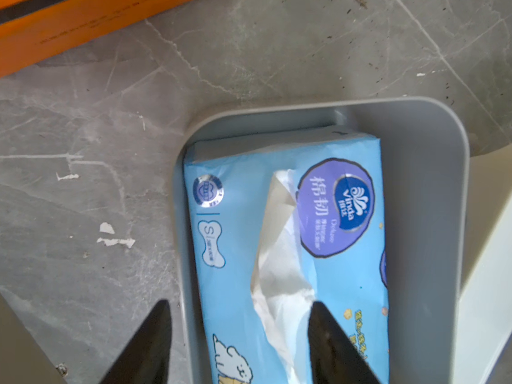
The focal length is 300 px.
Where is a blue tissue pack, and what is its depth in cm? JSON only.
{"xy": [331, 157], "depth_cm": 14.3}
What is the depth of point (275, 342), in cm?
13.2
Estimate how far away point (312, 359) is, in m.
0.082
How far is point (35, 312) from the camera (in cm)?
20.1
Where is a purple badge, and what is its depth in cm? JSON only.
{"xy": [337, 191], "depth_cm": 14.3}
